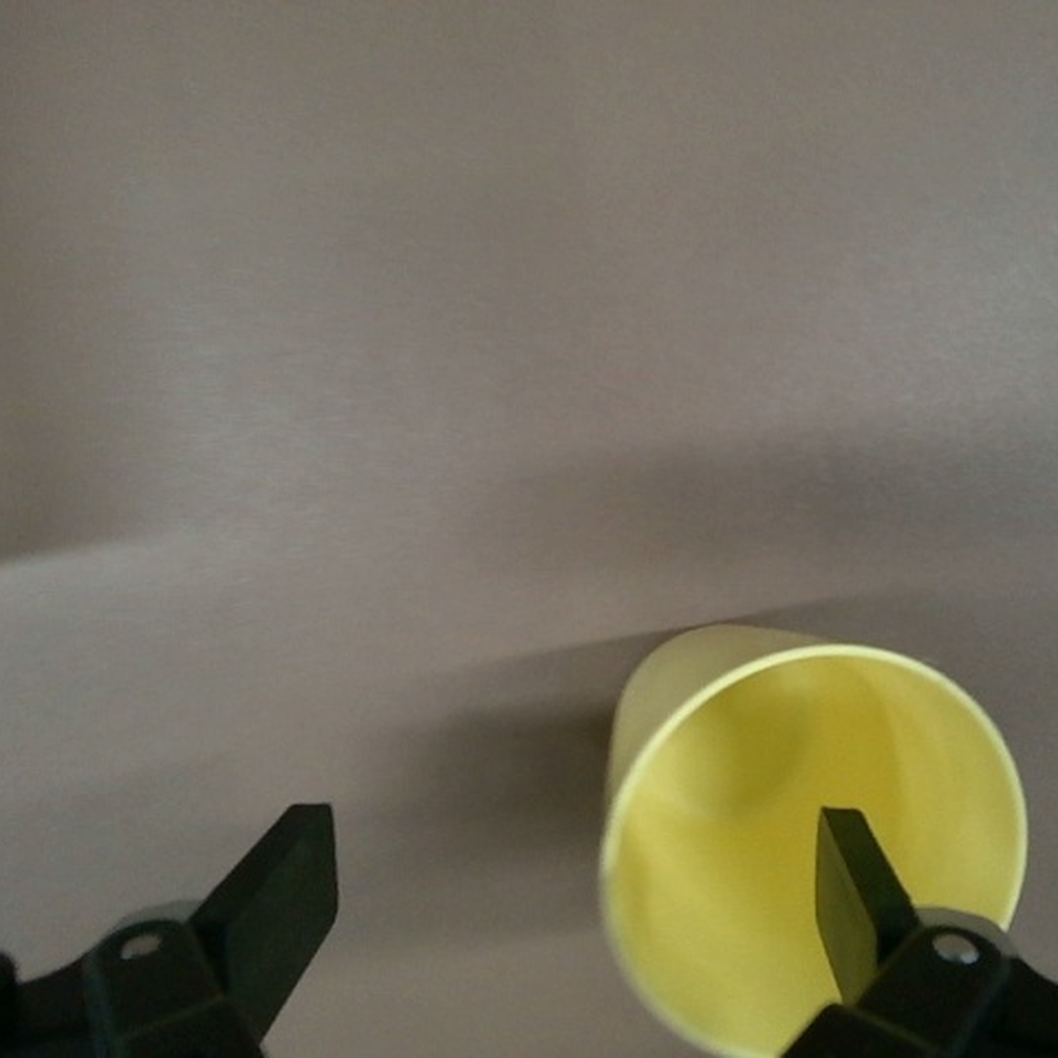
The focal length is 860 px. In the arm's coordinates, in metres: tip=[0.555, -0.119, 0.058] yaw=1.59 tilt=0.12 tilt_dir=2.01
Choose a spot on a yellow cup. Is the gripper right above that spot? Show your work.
Yellow cup: pixel (750, 728)
Spot straight below the gripper: (564, 762)
Gap right in the image ≈ 0.050 m
Gap up in the image ≈ 0.008 m
Image right, in the arm's axes = (cos(yaw), sin(yaw)) = (cos(1.59), sin(1.59)) = (-0.019, 1.000)
Image up, in the arm's axes = (-sin(yaw), cos(yaw)) = (-1.000, -0.019)
Move = gap right × image right + gap up × image up = 0.050 × (-0.019, 1.000) + 0.008 × (-1.000, -0.019) = (-0.009, 0.050) m
New position = tip + move = (0.555, -0.119) + (-0.009, 0.050) = (0.546, -0.069) m
Distance to move = √((-0.009)² + 0.050²) = 0.051 m
Lined up (within 0.02 m)? 0.051 ≥ 0.02, so no
